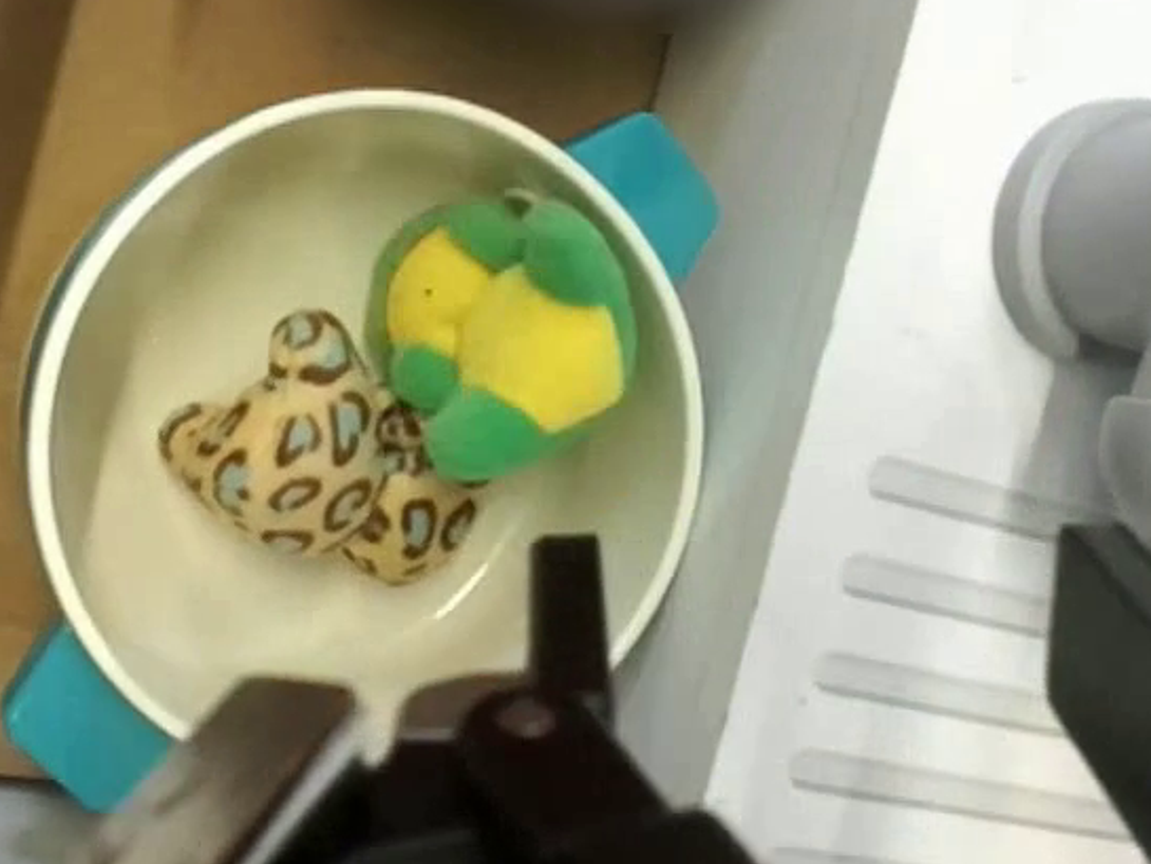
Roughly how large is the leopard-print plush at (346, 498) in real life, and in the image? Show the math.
Actual span: about 5.0 cm
Endpoints: (249, 387), (415, 578)
Span in the image = sqrt((415 - 249)^2 + (578 - 387)^2) = 253 px
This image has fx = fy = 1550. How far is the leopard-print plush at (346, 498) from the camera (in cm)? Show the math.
Distance from the camera = focal length * actual span / span in the image = 1550 * 5.0 / 253 = 30.6 cm
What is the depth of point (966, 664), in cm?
28.3
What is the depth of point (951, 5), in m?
0.268
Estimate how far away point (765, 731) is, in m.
0.276
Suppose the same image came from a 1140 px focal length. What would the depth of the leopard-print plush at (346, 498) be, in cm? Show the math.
Distance from the camera = focal length * actual span / span in the image = 1140 * 5.0 / 253 = 22.5 cm
